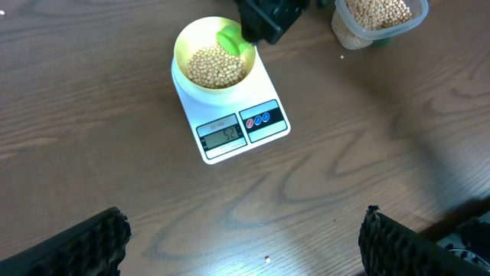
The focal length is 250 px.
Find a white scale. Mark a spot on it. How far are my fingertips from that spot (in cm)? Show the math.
Where the fingertips would meet: pixel (244, 226), depth ≈ 9.5 cm
White scale: pixel (239, 121), depth ≈ 40.1 cm
Ahead = object depth - fingertip depth = 40.1 - 9.5 = 30.6 cm
Right of the fingertips ≈ -1.2 cm
Down from the fingertips ≈ -6.1 cm
Total distance = sqrt(ahead^2 + right^2 + down^2) = sqrt(30.6^2 + (-1.2)^2 + (-6.1)^2) = 31.2 cm
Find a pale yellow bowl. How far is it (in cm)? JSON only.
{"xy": [196, 37], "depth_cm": 37.9}
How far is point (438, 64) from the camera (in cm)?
49.4
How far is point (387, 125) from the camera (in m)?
0.447
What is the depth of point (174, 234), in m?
0.365
